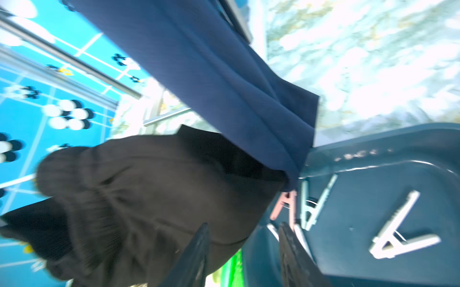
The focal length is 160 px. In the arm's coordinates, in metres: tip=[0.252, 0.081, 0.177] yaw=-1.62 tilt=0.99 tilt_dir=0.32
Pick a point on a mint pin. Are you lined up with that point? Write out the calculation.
Mint pin: pixel (303, 209)
Spot straight below the gripper: (295, 225)
Error right in the picture ≈ 0.013 m
Error up in the picture ≈ 0.019 m
Picture right, in the arm's axes = (cos(yaw), sin(yaw)) = (cos(-1.62), sin(-1.62)) = (-0.049, -0.999)
Picture up, in the arm's axes = (-sin(yaw), cos(yaw)) = (0.999, -0.049)
Move = error right × picture right + error up × picture up = 0.013 × (-0.049, -0.999) + 0.019 × (0.999, -0.049) = (0.018, -0.014) m
Target = tip + move = (0.252, 0.081) + (0.018, -0.014) = (0.270, 0.067) m
Distance to move = √(0.018² + (-0.014)²) = 0.023 m
Lined up (within 0.02 m)? 0.023 ≥ 0.02, so no
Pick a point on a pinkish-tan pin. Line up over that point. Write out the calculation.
Pinkish-tan pin: pixel (281, 203)
Spot straight below the gripper: (295, 225)
Error right in the picture ≈ -0.015 m
Error up in the picture ≈ 0.027 m
Picture right, in the arm's axes = (cos(yaw), sin(yaw)) = (cos(-1.62), sin(-1.62)) = (-0.049, -0.999)
Picture up, in the arm's axes = (-sin(yaw), cos(yaw)) = (0.999, -0.049)
Move = error right × picture right + error up × picture up = -0.015 × (-0.049, -0.999) + 0.027 × (0.999, -0.049) = (0.028, 0.014) m
Target = tip + move = (0.252, 0.081) + (0.028, 0.014) = (0.280, 0.095) m
Distance to move = √(0.028² + 0.014²) = 0.031 m
Lined up before the move (within 0.02 m)? 0.031 ≥ 0.02, so no
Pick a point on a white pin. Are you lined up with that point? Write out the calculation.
White pin: pixel (397, 218)
Spot straight below the gripper: (295, 225)
Error right in the picture ≈ 0.108 m
Error up in the picture ≈ 0.007 m
Picture right, in the arm's axes = (cos(yaw), sin(yaw)) = (cos(-1.62), sin(-1.62)) = (-0.049, -0.999)
Picture up, in the arm's axes = (-sin(yaw), cos(yaw)) = (0.999, -0.049)
Move = error right × picture right + error up × picture up = 0.108 × (-0.049, -0.999) + 0.007 × (0.999, -0.049) = (0.002, -0.108) m
Target = tip + move = (0.252, 0.081) + (0.002, -0.108) = (0.254, -0.027) m
Distance to move = √(0.002² + (-0.108)²) = 0.108 m
Lined up (within 0.02 m)? 0.108 ≥ 0.02, so no
